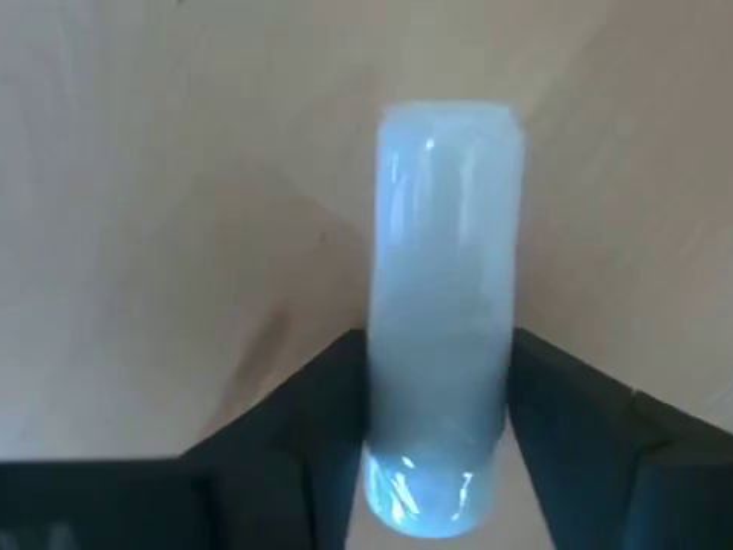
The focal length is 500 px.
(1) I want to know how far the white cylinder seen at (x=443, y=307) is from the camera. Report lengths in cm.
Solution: It's roughly 8.4cm from the lens.
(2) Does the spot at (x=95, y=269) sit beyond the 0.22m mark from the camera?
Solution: Nope
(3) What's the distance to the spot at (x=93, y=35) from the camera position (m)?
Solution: I'd estimate 0.089m.
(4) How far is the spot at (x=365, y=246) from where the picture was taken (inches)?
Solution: The depth is 3.8in.
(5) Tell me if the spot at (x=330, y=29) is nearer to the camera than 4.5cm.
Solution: Nope
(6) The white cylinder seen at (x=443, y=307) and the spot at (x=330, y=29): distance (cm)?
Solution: About 5.3cm.
